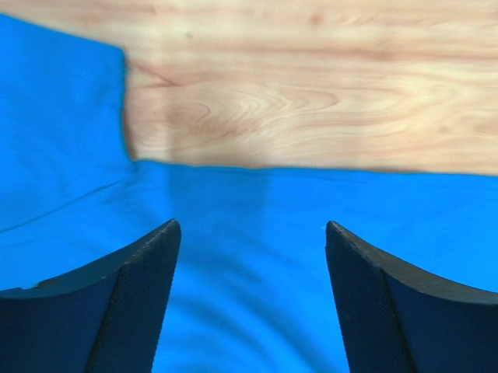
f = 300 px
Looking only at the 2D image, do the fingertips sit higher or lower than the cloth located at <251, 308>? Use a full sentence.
The fingertips are higher in the 2D image.
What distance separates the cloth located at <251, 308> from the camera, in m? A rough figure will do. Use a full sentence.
The depth of the cloth located at <251, 308> is 0.22m.
